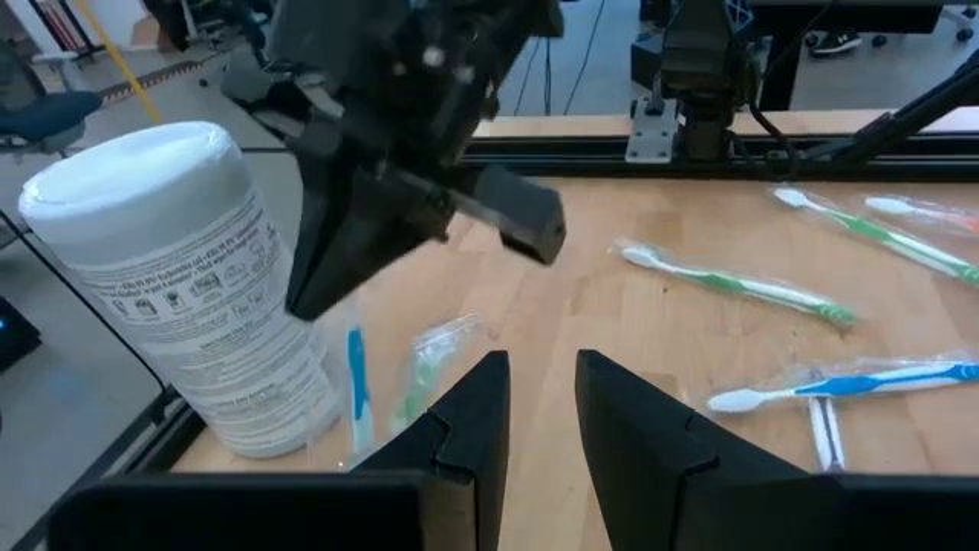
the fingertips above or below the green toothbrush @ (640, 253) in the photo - below
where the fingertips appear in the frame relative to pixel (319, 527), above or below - above
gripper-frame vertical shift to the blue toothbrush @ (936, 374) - 0.111 m down
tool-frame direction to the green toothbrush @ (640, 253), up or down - down
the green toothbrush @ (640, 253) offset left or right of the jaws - 0.124 m to the right
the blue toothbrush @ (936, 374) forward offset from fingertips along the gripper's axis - 0.184 m
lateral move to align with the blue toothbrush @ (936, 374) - 0.279 m to the right
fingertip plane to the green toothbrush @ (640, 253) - 0.344 m
